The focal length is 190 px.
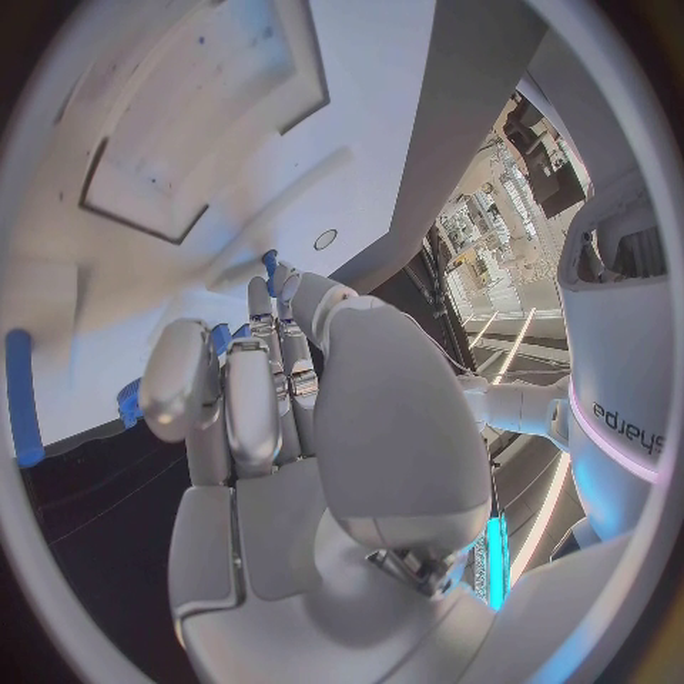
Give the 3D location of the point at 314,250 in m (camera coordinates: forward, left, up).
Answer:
(0.164, 0.019, 0.065)

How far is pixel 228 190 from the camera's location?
0.214ft

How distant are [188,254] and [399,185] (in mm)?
176

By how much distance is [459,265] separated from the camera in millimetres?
2757

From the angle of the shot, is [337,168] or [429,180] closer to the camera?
[337,168]

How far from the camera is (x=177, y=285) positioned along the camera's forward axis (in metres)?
0.089

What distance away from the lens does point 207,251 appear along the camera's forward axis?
0.087 m

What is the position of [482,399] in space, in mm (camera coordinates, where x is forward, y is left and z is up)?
(357, -334, -107)

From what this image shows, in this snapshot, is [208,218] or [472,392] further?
[472,392]

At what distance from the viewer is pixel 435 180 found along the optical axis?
18.1 centimetres

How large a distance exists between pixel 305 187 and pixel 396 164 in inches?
3.22

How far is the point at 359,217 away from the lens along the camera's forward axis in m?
0.166

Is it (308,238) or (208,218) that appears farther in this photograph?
(308,238)

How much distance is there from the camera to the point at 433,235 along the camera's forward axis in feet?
1.911

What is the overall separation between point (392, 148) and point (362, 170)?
0.084ft

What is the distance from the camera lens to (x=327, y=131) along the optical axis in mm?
72

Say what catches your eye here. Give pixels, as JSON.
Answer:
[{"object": "blue peg", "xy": [19, 401]}]

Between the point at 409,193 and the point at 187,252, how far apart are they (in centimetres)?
20.8
